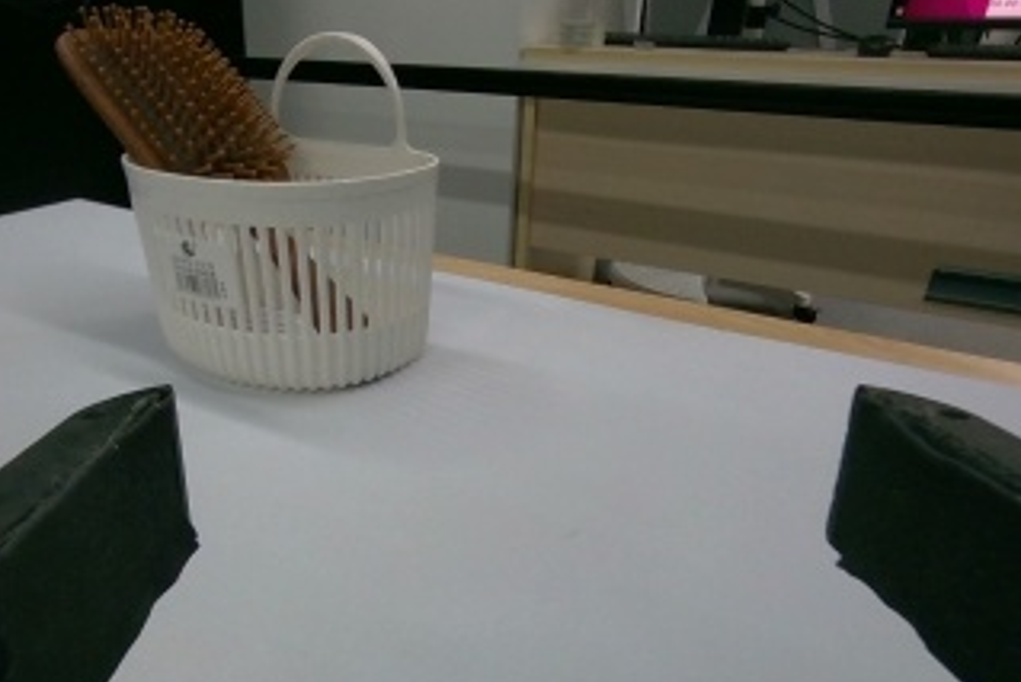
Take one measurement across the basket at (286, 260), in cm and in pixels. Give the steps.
Physical span ≈ 14.1 cm
Opposite edges: (147, 253), (437, 186)
Span in the image = √((437 − 147)² + (253 − 186)²) = 298 px
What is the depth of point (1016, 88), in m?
1.050
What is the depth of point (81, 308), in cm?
42.9
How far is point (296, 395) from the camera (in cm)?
33.3
